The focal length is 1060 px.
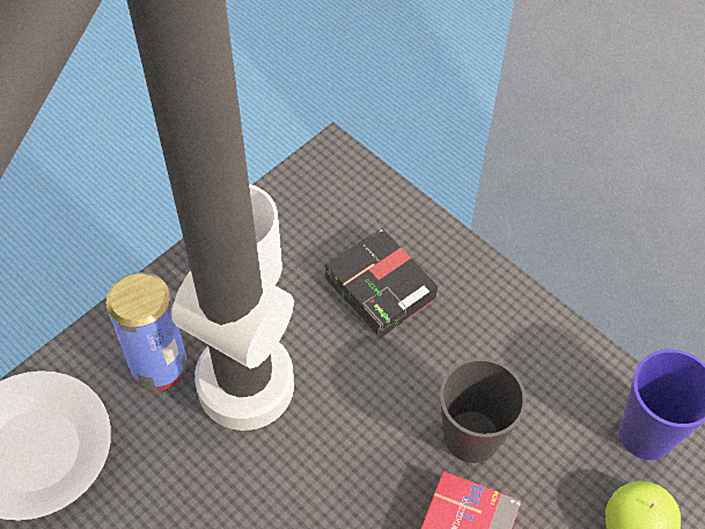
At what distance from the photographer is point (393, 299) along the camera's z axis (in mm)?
1019

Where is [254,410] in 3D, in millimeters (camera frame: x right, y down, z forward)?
(-88, 130, 949)

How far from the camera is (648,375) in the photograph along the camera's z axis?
3.068 feet

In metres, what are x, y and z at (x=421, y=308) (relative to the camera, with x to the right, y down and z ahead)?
(0.069, 0.043, 1.044)

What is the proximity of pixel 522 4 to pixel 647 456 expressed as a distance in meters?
0.641

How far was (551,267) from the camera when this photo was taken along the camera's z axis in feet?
5.540

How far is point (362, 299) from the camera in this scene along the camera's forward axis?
1018 mm

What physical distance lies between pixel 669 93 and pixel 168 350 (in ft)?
2.244

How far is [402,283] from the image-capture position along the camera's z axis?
102.8cm

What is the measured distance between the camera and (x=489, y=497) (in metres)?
0.914

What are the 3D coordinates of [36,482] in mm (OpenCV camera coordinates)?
(-279, 193, 944)

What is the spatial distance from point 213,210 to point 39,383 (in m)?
0.372

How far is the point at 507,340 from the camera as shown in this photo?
102.8cm

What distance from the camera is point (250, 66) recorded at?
239.2 cm

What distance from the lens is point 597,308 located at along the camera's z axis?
1663 millimetres

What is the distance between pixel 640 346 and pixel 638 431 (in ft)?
2.455
